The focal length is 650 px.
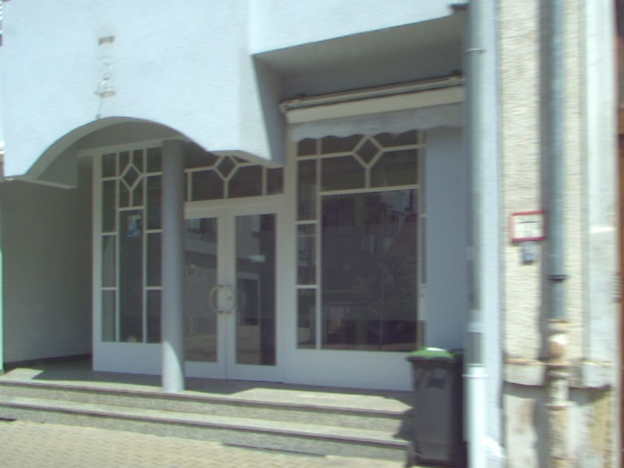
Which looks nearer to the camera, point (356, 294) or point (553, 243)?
point (553, 243)

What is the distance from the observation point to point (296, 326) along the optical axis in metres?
7.40

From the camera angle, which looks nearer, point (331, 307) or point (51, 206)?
point (331, 307)

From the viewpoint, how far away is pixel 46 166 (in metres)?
6.92

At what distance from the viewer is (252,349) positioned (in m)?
11.5

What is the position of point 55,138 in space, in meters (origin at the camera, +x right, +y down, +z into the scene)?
(-2.55, -0.90, 6.70)

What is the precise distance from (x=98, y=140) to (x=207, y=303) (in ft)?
7.22

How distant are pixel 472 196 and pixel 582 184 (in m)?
0.76

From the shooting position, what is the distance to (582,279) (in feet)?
14.6

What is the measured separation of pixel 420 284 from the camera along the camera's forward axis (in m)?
6.76

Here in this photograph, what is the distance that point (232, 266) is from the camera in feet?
26.0

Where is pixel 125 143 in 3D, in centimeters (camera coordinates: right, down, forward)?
(-206, -94, 738)

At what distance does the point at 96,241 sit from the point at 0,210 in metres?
1.20

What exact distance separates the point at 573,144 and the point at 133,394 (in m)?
5.04

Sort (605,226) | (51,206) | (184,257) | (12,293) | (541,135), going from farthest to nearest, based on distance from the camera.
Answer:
(51,206) > (12,293) > (184,257) > (541,135) > (605,226)

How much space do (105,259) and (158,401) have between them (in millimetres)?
2727

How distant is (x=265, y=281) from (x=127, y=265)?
198 centimetres

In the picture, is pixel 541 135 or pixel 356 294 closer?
pixel 541 135

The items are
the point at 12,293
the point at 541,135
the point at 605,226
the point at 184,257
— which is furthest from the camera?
the point at 12,293

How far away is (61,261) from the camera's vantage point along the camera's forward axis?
10124mm

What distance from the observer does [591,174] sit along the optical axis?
14.6 ft

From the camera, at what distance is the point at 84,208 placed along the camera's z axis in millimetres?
10605

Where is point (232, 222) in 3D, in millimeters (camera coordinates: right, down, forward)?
(-958, -122, 7968)
